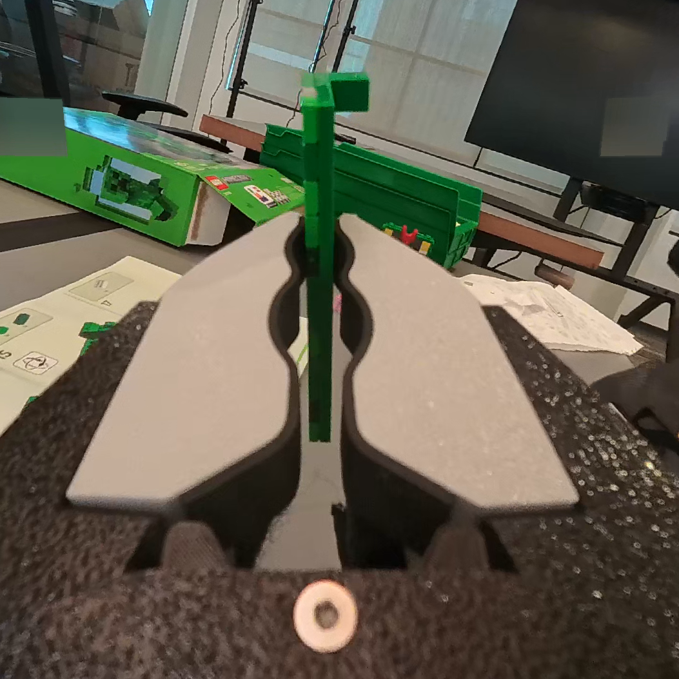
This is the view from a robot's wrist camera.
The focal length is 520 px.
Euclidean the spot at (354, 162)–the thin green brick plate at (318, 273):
55.5 cm
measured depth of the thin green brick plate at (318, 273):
12.1 cm
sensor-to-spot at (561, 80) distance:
253.9 cm
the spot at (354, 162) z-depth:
63.3 cm
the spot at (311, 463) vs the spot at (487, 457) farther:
the spot at (311, 463)
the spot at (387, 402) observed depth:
7.9 cm
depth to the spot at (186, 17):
371.4 cm
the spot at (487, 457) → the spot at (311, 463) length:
21.5 cm
